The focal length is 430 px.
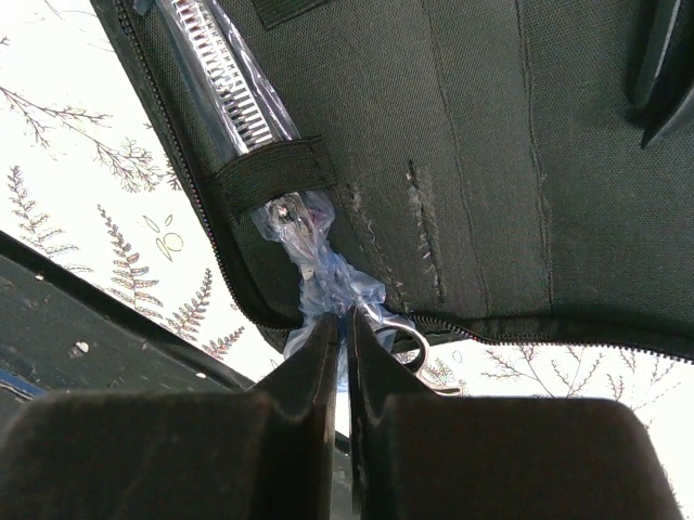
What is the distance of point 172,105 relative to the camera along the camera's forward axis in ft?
0.410

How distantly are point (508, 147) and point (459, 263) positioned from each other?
4.2 cm

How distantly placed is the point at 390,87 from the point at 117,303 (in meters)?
0.135

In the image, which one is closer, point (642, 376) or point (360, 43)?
point (360, 43)

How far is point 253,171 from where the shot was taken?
131mm

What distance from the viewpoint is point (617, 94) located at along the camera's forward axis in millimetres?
113

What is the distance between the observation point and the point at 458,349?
0.562 ft

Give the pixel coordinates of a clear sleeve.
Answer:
(222,76)

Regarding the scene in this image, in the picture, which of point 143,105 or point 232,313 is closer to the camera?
point 143,105

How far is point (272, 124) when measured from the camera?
12.6 centimetres

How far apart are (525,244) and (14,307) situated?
203mm

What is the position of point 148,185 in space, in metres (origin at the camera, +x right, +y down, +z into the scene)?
(-0.067, -0.027, 0.143)

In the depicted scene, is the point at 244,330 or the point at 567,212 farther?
the point at 244,330

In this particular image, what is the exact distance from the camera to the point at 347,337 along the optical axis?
0.119m

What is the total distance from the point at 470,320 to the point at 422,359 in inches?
0.96

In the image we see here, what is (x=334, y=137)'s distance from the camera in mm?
129

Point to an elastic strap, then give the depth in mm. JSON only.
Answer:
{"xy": [272, 174], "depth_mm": 132}

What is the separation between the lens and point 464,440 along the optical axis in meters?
0.032

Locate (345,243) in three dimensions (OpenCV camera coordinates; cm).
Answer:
(-0.1, -0.7, 14.8)
